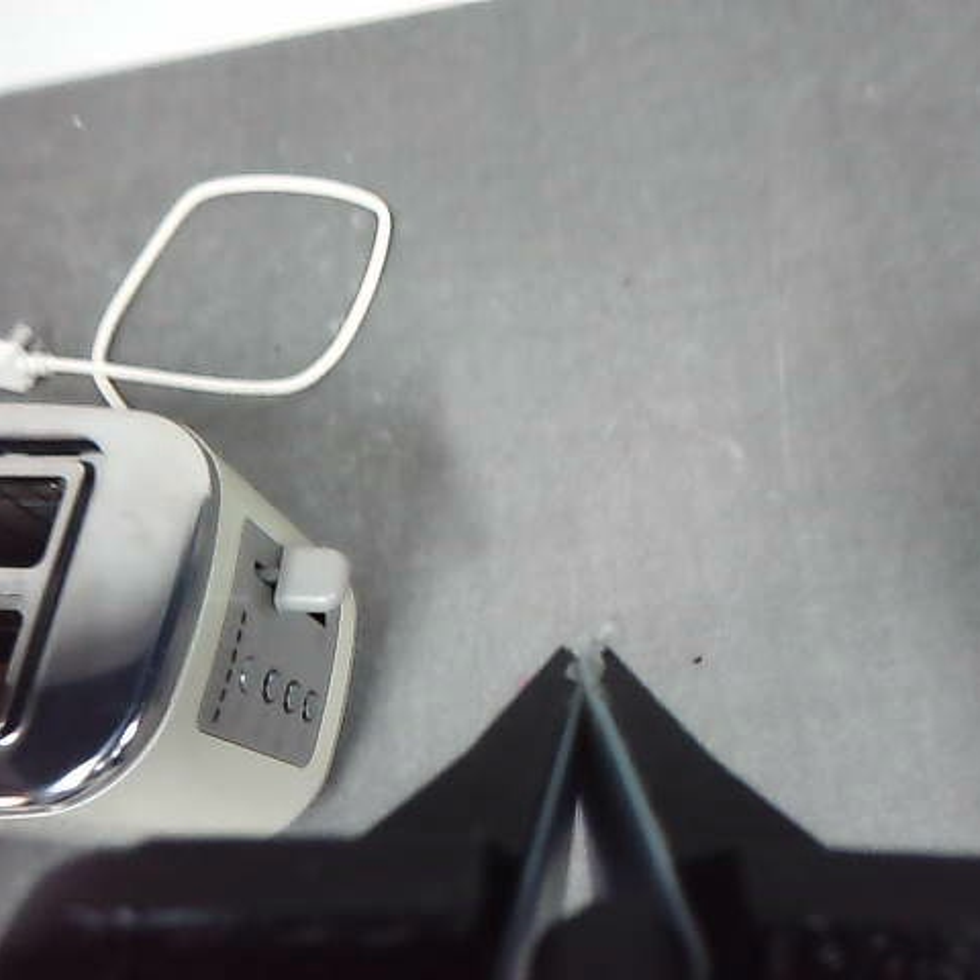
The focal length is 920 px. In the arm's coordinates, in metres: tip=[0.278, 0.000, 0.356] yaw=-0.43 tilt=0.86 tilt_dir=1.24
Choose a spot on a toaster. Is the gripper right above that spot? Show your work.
Toaster: at (141, 633)
Where the gripper would land: (676, 876)
Gap right in the image ≈ -0.172 m
Gap up in the image ≈ 0.061 m
Image right, in the arm's axes = (cos(yaw), sin(yaw)) = (cos(-0.43), sin(-0.43)) = (0.909, -0.417)
Image up, in the arm's axes = (-sin(yaw), cos(yaw)) = (0.417, 0.909)
Move = gap right × image right + gap up × image up = -0.172 × (0.909, -0.417) + 0.061 × (0.417, 0.909) = (-0.131, 0.127) m
Target = tip + move = (0.278, 0.000) + (-0.131, 0.127) = (0.147, 0.127) m
Length of the move = √((-0.131)² + 0.127²) = 0.182 m
Lined up (within 0.02 m)? 0.182 ≥ 0.02, so no
